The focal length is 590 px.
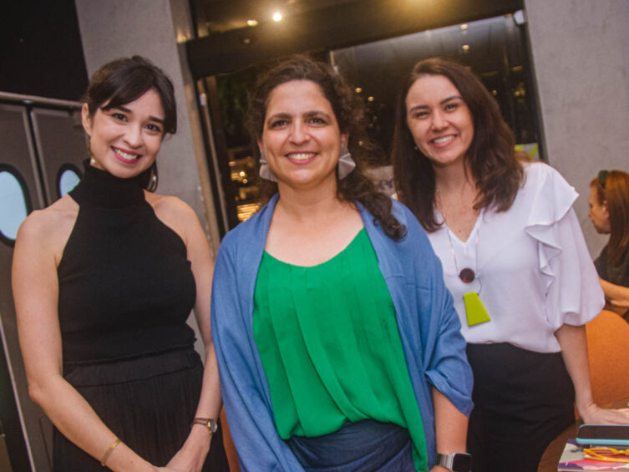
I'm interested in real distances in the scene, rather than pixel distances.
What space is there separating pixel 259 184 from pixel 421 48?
10.5 ft

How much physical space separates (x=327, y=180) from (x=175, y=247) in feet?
1.54

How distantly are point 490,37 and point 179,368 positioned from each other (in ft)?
12.1

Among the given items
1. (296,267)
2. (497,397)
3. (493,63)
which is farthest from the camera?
(493,63)

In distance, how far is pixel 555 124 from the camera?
4.08 m

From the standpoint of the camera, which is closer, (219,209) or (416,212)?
(416,212)

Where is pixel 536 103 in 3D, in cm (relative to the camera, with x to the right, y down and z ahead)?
(157, -94, 421)

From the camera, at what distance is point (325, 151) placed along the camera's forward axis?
1422 millimetres

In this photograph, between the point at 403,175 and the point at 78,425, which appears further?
the point at 403,175

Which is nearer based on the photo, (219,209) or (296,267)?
(296,267)

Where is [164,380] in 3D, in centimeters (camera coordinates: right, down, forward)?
(-39, 38, 153)

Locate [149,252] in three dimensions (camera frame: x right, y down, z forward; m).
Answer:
(-0.44, 0.04, 1.56)

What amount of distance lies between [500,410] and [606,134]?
3.00 meters

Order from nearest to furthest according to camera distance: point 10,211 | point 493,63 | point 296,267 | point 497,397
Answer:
point 296,267, point 497,397, point 10,211, point 493,63

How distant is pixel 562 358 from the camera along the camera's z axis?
174cm

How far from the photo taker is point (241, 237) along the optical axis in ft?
4.80

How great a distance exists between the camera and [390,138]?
4567mm

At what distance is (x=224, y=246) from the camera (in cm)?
147

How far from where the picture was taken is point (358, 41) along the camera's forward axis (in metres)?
4.39

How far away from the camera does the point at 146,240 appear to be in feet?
5.16

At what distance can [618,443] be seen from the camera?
139 cm

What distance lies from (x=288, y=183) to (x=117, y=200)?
0.47 meters

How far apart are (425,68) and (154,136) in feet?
2.76
